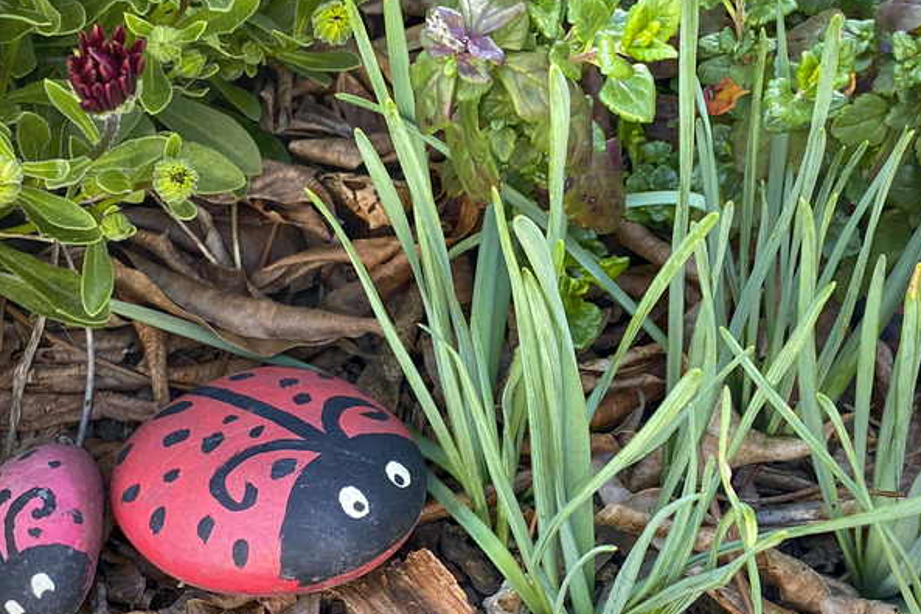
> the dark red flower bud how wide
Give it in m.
0.026
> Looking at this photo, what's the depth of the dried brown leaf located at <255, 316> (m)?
0.581
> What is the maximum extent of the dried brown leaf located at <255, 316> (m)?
0.106
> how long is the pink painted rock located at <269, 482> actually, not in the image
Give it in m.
0.108
